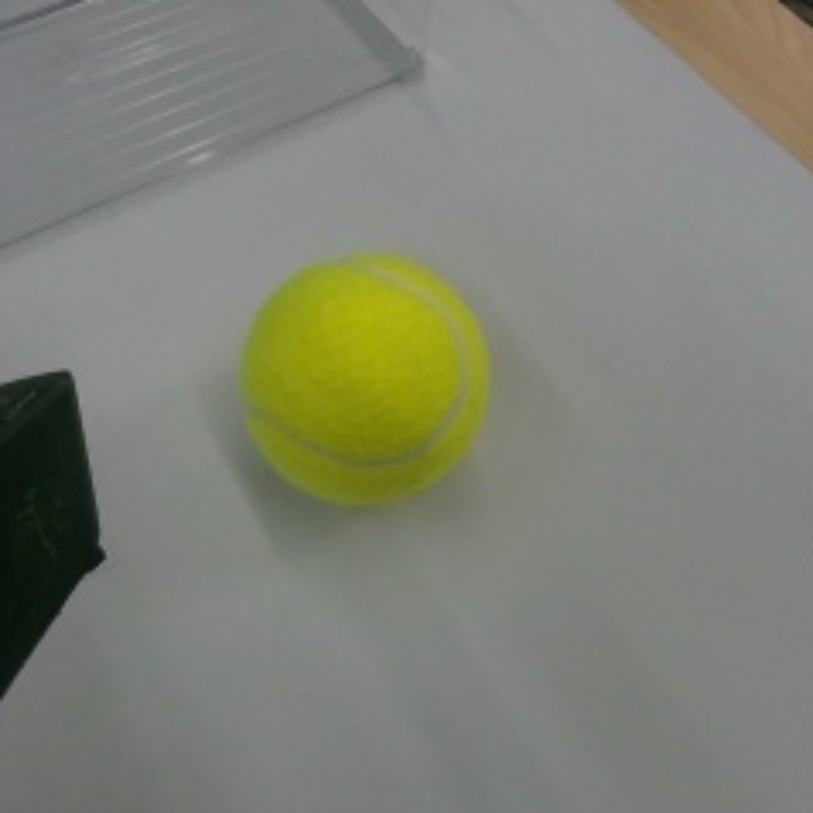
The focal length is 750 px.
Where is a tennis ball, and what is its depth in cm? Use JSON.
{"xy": [363, 363], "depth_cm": 17.5}
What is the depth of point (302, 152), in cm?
28.6
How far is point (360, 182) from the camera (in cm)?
28.1
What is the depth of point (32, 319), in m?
0.246
